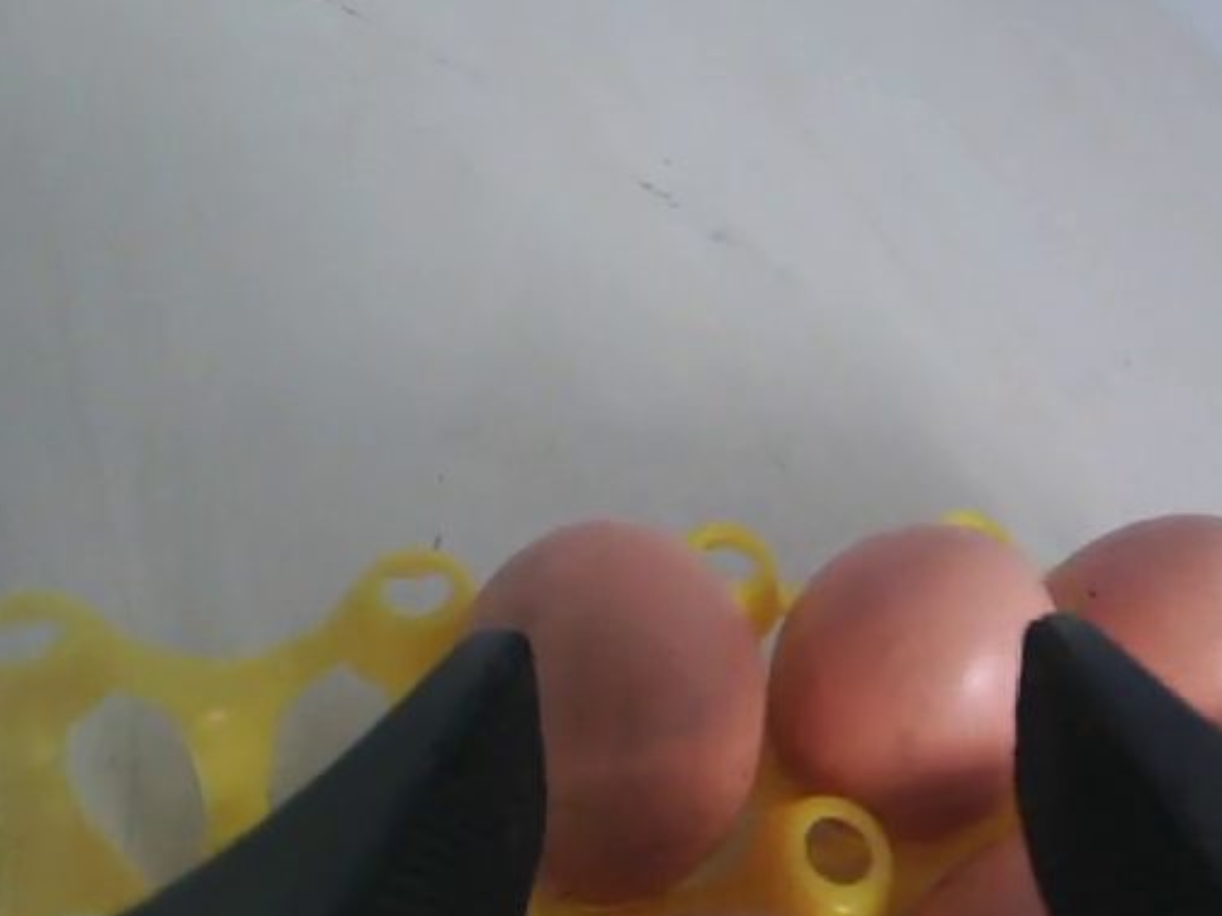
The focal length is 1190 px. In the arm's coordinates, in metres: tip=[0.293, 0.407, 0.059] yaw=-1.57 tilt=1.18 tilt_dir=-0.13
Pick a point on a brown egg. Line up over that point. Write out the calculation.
Brown egg: pixel (637, 632)
Going straight down, the gripper lands at: (667, 888)
Offset right in the image ≈ -0.011 m
Offset up in the image ≈ 0.021 m
Image right, in the arm's axes = (cos(yaw), sin(yaw)) = (cos(-1.57), sin(-1.57)) = (0.001, -1.000)
Image up, in the arm's axes = (-sin(yaw), cos(yaw)) = (1.000, 0.001)
Move = offset right * image right + offset up * image up = -0.011 * (0.001, -1.000) + 0.021 * (1.000, 0.001) = (0.021, 0.011) m
New position = tip + move = (0.293, 0.407) + (0.021, 0.011) = (0.314, 0.418) m
Length of the move = sqrt(0.021^2 + 0.011^2) = 0.024 m
Already lined up (within 0.02 m)? 0.024 >= 0.02, so no
